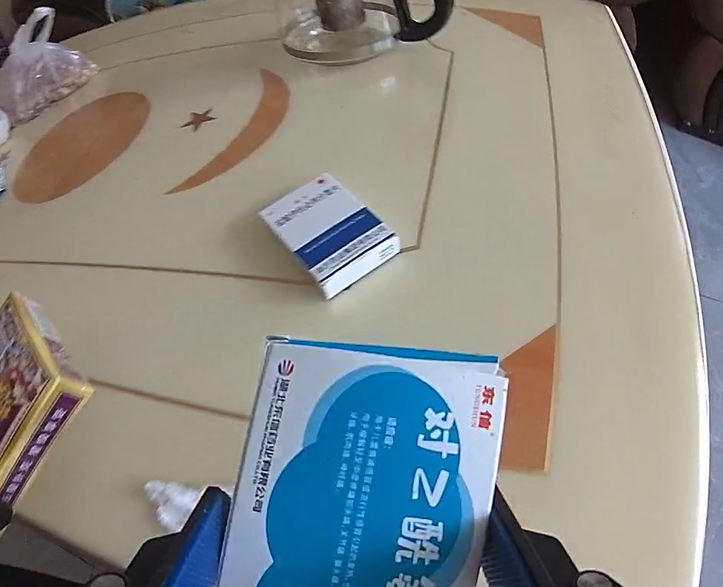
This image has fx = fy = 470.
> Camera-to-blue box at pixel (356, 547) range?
Around 0.091m.
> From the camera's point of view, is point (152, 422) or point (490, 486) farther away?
point (152, 422)
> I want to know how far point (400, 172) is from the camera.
0.363m or so.
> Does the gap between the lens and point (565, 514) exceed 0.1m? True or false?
True.
